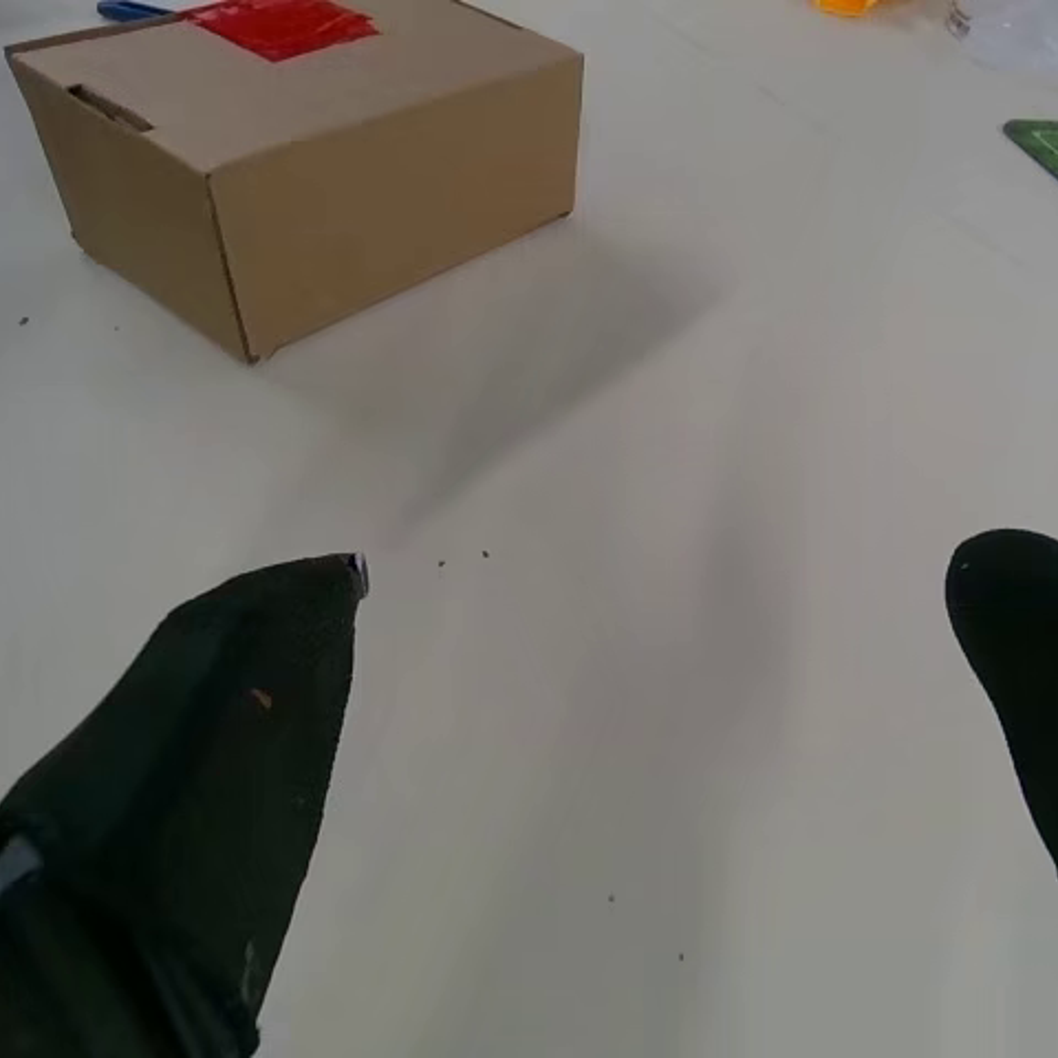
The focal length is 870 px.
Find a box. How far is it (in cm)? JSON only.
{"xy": [289, 155], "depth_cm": 24.0}
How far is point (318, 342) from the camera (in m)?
0.289
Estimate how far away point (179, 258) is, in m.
0.254
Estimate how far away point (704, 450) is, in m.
0.270
